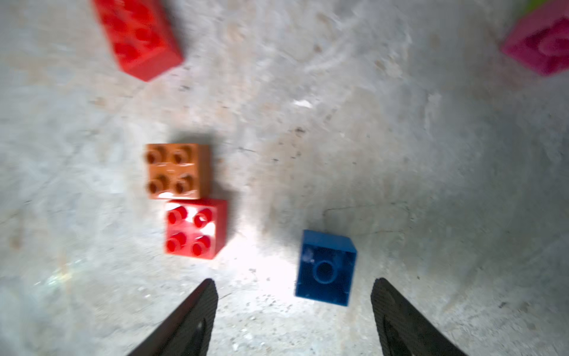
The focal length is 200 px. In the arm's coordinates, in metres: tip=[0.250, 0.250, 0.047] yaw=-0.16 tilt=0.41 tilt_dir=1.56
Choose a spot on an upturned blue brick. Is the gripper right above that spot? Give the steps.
Upturned blue brick: pixel (326, 268)
Where the gripper would land: (295, 251)
Error right in the image ~ 0.020 m
Error up in the image ~ -0.002 m
Image right, in the arm's axes = (cos(yaw), sin(yaw)) = (cos(-0.16), sin(-0.16)) = (0.987, -0.159)
Image up, in the arm's axes = (-sin(yaw), cos(yaw)) = (0.159, 0.987)
Move = error right * image right + error up * image up = 0.020 * (0.987, -0.159) + (-0.002) * (0.159, 0.987) = (0.019, -0.005) m
Goal = tip + move = (0.250, 0.250) + (0.019, -0.005) = (0.269, 0.245) m
Length of the move = sqrt(0.019**2 + (-0.005)**2) = 0.01965 m
Lined up (within 0.02 m)? 0.01965 < 0.02, so yes
